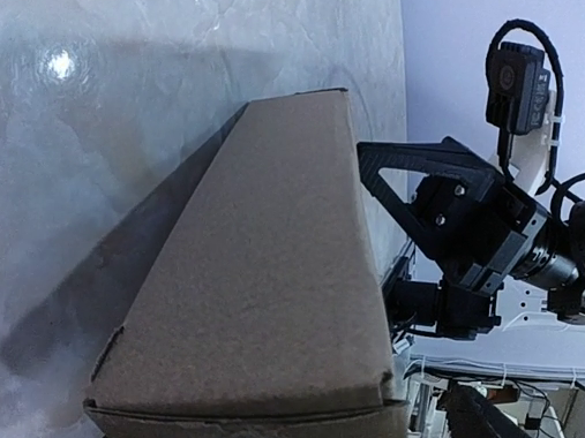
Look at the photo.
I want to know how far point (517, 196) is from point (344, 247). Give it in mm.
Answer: approximately 176 millimetres
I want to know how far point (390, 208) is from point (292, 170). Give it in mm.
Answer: approximately 117 millimetres
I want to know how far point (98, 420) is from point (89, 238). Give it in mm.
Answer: approximately 80 millimetres
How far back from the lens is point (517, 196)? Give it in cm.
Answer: approximately 21.4 centimetres
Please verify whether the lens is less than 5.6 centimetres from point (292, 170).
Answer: nope
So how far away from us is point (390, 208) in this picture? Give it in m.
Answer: approximately 0.230 metres
